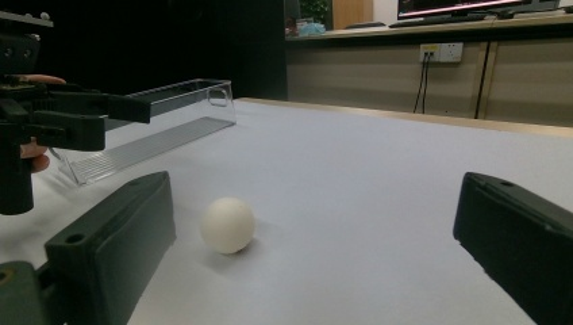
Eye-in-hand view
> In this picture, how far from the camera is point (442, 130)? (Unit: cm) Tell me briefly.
38.3 centimeters or so.
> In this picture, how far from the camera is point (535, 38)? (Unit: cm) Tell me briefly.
114.1 centimeters or so.
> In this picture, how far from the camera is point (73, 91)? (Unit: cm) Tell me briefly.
28.0 centimeters or so.
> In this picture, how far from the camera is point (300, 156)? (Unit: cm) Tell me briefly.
36.0 centimeters or so.
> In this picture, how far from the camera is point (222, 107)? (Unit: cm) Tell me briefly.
48.2 centimeters or so.
